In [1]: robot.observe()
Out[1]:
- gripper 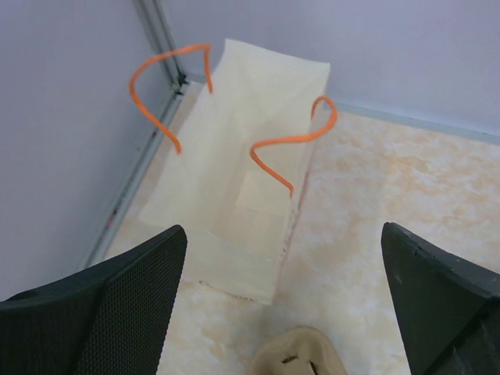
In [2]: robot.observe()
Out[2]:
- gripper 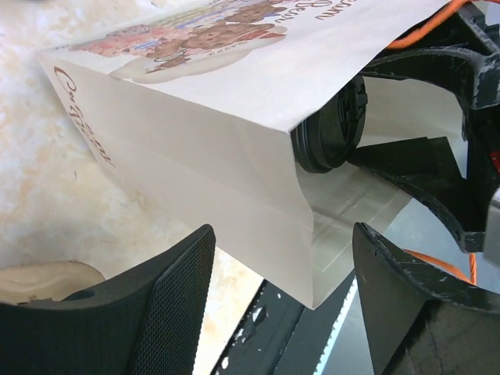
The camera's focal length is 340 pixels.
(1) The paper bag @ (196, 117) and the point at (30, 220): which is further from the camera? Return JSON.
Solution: {"result": "point at (30, 220)"}
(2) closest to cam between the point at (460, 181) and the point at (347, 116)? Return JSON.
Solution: {"result": "point at (460, 181)"}
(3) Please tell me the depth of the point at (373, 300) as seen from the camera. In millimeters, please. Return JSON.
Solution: {"result_mm": 111}
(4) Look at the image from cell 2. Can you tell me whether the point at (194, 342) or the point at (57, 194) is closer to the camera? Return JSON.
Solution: {"result": "point at (194, 342)"}
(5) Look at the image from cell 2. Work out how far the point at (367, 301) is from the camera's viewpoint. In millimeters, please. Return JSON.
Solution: {"result_mm": 121}
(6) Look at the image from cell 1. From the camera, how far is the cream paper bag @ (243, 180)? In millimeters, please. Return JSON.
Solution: {"result_mm": 588}
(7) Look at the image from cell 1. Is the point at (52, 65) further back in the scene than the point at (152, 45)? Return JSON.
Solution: {"result": false}
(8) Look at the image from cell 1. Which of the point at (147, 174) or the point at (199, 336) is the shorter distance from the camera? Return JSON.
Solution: {"result": "point at (199, 336)"}
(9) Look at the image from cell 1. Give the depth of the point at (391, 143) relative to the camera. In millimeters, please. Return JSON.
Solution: {"result_mm": 598}
